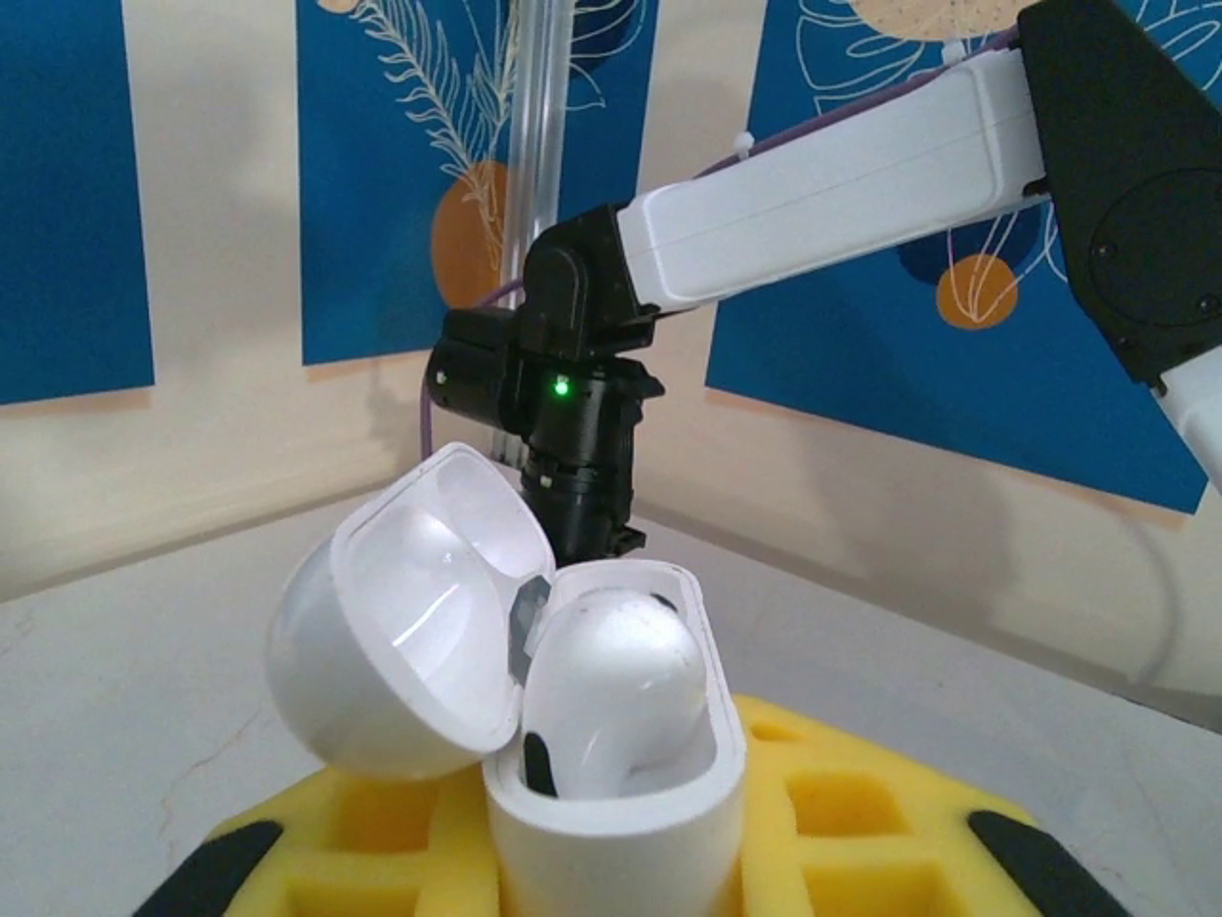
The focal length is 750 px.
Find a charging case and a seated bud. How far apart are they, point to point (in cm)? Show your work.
Charging case: pixel (619, 810), depth: about 5.3 cm
Seated bud: pixel (615, 677), depth: about 6.1 cm
Difference across the image: about 0.7 cm
Depth difference = 6.1 - 5.3 = 0.8 cm
Total distance = sqrt(difference across the image^2 + depth difference^2) = sqrt(0.7^2 + 0.8^2) = 1.1 cm
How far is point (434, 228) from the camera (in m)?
0.745
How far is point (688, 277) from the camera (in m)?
0.357
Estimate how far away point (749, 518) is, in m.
0.769
